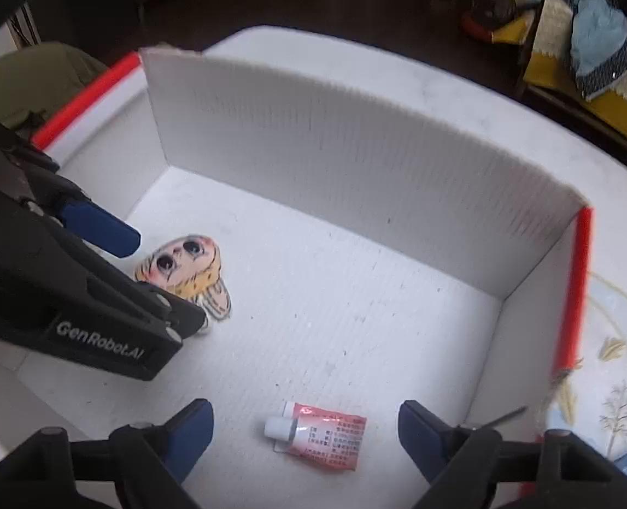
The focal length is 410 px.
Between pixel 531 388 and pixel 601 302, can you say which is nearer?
pixel 531 388

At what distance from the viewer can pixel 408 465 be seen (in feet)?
0.649

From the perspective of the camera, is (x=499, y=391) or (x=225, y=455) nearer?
(x=499, y=391)

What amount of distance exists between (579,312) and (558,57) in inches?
66.62

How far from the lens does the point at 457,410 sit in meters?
0.215

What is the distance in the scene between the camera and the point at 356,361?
0.756ft

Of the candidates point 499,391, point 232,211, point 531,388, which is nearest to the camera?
point 531,388

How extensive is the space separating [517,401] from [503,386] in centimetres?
2.7

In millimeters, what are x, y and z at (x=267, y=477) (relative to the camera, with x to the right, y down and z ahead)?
(-25, 117, 193)

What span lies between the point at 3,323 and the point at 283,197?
22.2cm

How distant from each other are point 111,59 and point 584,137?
7.457 ft

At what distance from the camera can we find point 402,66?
410mm

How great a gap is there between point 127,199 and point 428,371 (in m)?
0.239

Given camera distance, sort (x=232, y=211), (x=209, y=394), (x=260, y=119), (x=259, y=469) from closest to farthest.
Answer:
1. (x=259, y=469)
2. (x=209, y=394)
3. (x=260, y=119)
4. (x=232, y=211)

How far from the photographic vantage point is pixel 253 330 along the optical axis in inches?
9.40

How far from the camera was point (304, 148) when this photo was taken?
24.2 cm

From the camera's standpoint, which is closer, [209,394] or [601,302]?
[209,394]

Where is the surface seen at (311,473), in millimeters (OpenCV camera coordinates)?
(-1, 116, 194)

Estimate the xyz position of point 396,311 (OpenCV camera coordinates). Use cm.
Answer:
(5.2, 3.4, 24.8)

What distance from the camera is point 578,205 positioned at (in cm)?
16.8

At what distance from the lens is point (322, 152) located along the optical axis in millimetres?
236

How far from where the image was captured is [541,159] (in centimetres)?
34.4

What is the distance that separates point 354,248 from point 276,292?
60mm
